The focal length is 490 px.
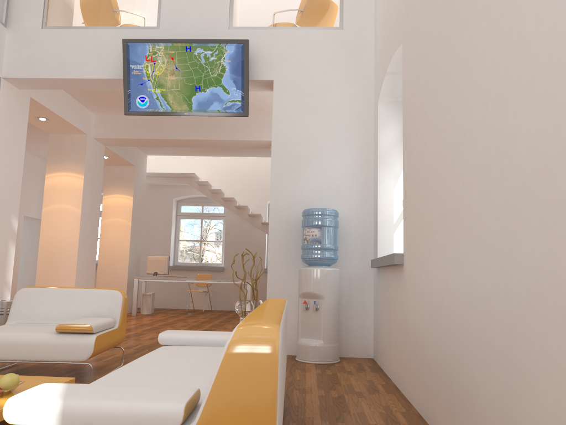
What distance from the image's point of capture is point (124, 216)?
9966 mm

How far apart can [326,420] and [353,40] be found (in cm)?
419

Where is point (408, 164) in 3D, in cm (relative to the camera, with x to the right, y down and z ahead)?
(89, -34, 347)

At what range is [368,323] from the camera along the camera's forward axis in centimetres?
510

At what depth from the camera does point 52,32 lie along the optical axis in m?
5.71

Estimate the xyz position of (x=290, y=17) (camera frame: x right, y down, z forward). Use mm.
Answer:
(86, -2226, 5617)

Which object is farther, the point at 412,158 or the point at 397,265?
the point at 397,265

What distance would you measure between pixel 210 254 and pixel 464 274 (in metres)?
12.0

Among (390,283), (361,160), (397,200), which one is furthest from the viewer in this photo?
(361,160)

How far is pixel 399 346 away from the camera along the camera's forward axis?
3668 mm

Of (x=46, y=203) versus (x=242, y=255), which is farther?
(x=46, y=203)

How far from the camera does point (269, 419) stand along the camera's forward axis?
138 cm

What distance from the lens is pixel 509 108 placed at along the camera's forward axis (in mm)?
1740

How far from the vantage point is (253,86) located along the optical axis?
5.69m

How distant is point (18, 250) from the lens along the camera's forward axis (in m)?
10.6

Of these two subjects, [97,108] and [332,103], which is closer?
[332,103]

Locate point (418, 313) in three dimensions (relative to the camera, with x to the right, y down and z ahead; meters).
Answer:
(0.85, 0.63, 3.06)

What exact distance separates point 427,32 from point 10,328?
11.8 ft

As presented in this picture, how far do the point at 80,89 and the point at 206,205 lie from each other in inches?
253

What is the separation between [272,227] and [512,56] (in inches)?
147

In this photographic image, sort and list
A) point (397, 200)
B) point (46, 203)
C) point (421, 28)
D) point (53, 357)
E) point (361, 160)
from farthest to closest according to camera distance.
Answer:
point (46, 203)
point (361, 160)
point (397, 200)
point (53, 357)
point (421, 28)

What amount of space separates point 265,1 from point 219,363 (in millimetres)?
5127

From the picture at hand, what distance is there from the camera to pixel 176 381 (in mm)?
1999
